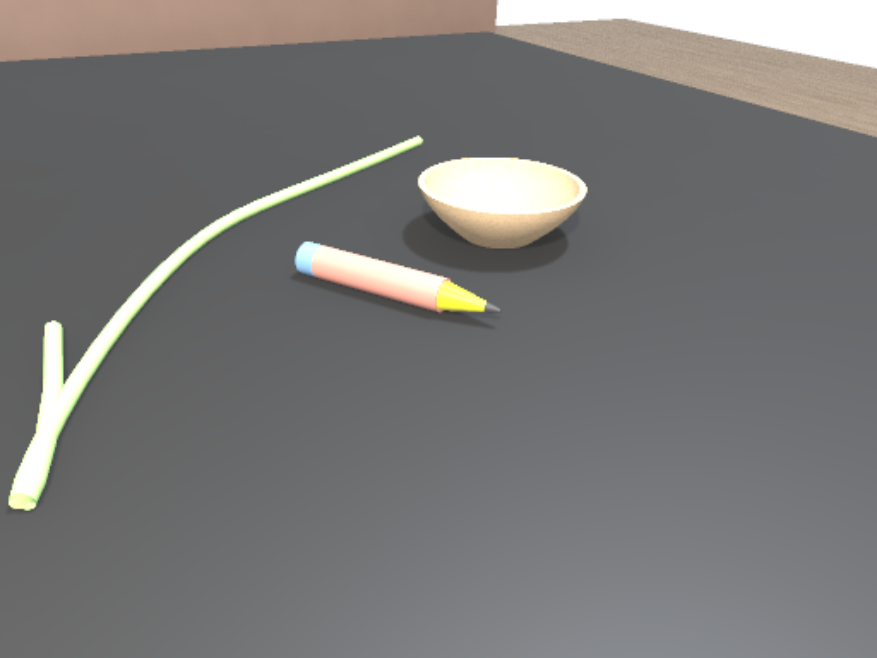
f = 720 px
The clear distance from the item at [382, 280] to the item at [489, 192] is 42mm.
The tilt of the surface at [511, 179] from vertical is 36 degrees.
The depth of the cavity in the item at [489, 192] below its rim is 24mm.
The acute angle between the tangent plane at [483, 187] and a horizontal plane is 49 degrees.
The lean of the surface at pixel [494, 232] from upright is 41 degrees.
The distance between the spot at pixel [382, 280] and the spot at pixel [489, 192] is 116mm.
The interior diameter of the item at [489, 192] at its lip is 77mm.
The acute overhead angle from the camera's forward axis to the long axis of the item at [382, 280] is 63 degrees.
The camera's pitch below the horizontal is 31 degrees.
